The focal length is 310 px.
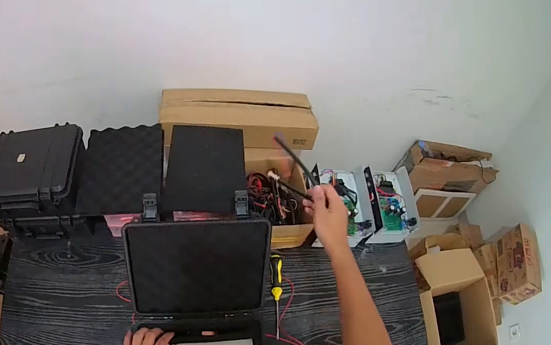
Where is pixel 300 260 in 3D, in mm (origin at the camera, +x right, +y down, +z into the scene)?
(74, 229, 815)

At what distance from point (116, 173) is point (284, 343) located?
57.3 cm

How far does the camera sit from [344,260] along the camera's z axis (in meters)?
0.545

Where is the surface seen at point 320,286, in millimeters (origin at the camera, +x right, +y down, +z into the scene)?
(134, 301, 805)

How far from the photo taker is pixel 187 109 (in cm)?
104.7

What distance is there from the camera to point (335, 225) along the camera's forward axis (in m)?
0.577

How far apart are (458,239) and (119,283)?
1.908 meters

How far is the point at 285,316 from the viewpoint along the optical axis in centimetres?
71.7

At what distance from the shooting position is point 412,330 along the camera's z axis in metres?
0.780

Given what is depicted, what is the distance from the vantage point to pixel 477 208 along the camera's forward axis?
74.45 inches

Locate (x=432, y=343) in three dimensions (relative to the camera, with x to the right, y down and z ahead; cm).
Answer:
(52.5, 48.0, 76.9)

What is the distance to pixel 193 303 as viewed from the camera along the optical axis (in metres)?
0.568

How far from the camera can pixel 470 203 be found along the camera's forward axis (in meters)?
1.855

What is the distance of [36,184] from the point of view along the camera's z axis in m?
0.521

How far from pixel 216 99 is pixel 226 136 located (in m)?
0.418
